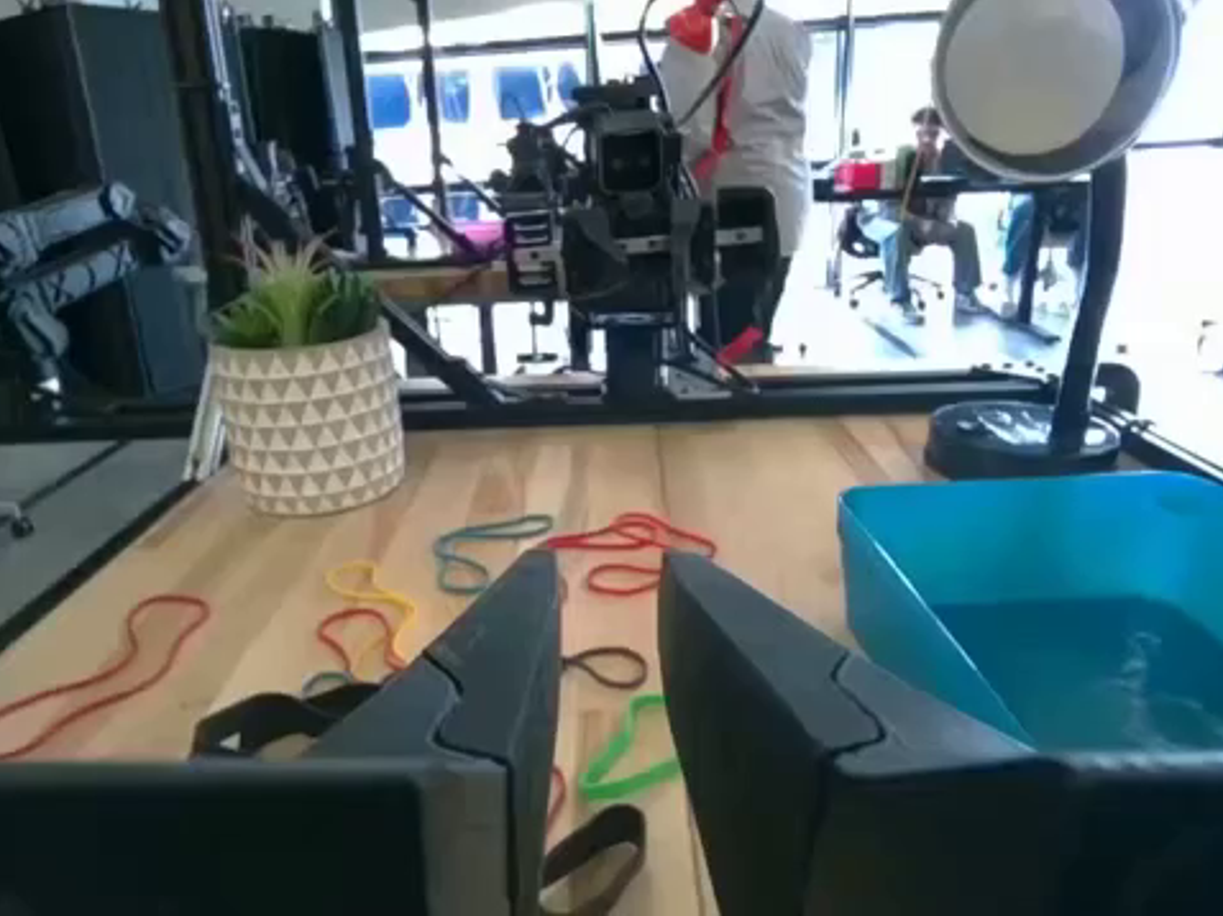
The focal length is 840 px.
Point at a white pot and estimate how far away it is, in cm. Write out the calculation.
Location: (305, 395)
Edge pixels: (227, 436), (397, 412)
Size in the image = sqrt((397 - 227)^2 + (436 - 412)^2) = 172 px
Real size ≈ 12.2 cm
Distance from the camera = focal length * real size / size in the image = 840 * 12.2 / 172 = 59.6 cm
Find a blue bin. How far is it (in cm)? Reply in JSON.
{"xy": [1114, 610], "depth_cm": 42.6}
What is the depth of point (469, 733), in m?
0.06
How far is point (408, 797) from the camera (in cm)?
3.4
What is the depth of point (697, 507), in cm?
57.9
